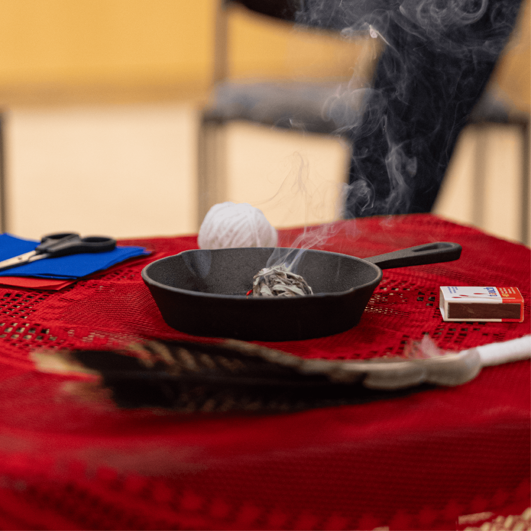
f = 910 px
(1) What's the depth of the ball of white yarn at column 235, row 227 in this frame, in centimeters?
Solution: 80.0
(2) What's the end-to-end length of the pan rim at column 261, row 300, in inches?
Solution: 5.9
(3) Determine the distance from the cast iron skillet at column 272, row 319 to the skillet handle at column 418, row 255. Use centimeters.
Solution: 15.1
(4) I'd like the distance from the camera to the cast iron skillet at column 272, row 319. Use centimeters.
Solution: 57.9
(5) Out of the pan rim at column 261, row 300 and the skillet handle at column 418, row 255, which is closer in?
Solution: pan rim
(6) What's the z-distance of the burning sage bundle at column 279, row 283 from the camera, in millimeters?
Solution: 629
